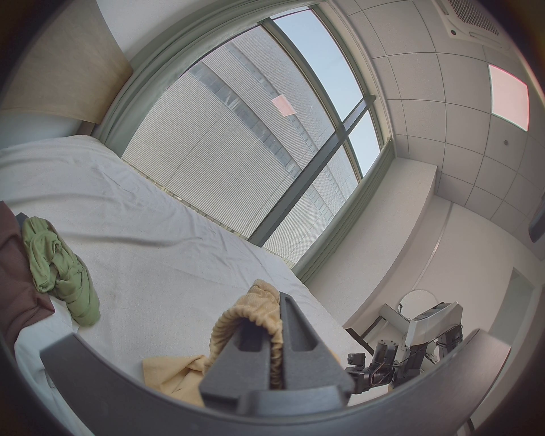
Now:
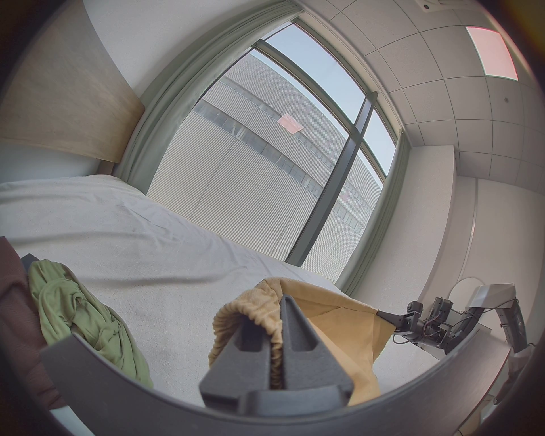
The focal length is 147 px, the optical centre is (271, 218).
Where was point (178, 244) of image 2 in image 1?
[141, 210]
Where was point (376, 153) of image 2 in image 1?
[357, 153]
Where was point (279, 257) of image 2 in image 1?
[245, 233]
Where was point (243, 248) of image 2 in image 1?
[206, 220]
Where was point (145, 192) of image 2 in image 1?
[120, 155]
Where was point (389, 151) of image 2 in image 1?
[373, 155]
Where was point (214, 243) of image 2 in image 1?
[177, 212]
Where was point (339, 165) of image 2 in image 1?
[319, 156]
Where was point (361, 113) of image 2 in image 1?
[353, 112]
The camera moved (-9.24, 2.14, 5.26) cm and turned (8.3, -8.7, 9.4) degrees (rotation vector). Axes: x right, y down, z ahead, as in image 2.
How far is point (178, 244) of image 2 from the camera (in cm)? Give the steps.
Match in image 1: (141, 210)
Lens distortion: too large to triangulate
Depth ≈ 49.7 cm
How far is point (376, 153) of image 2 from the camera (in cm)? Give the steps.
Match in image 1: (357, 153)
Lens distortion: too large to triangulate
Depth ≈ 169.3 cm
